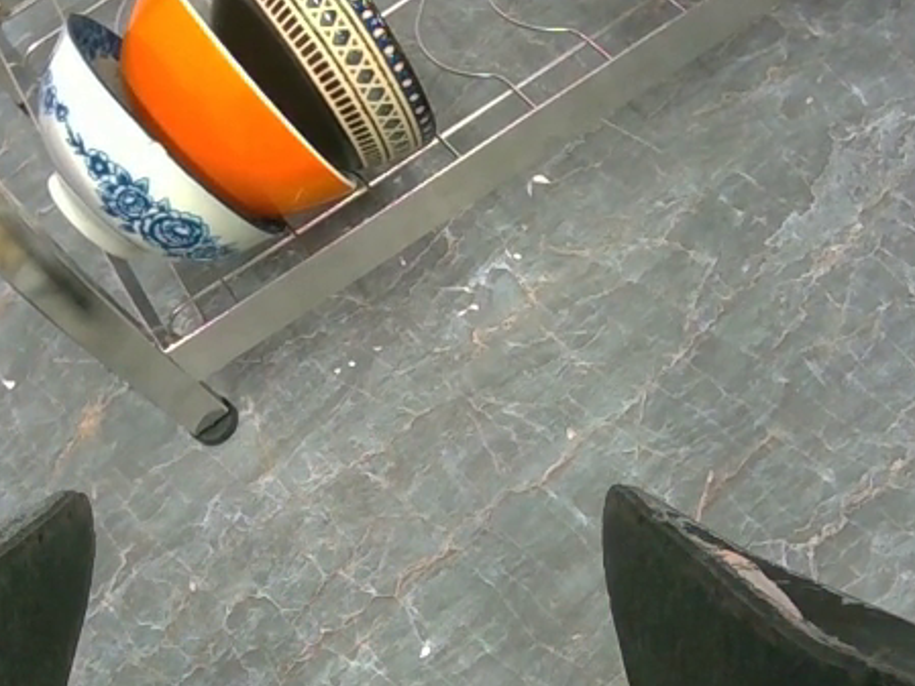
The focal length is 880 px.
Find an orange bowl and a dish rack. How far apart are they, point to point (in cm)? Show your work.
Orange bowl: pixel (225, 131), depth ≈ 32.1 cm
Dish rack: pixel (549, 9), depth ≈ 45.2 cm
Offset in the image plane ≈ 18.0 cm
Depth offset = 45.2 - 32.1 = 13.1 cm
Distance = √(offset in the image plane² + depth offset²) = √(18.0² + 13.1²) = 22.3 cm
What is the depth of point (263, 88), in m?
0.34
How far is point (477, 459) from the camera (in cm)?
37.1
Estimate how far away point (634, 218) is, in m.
0.39
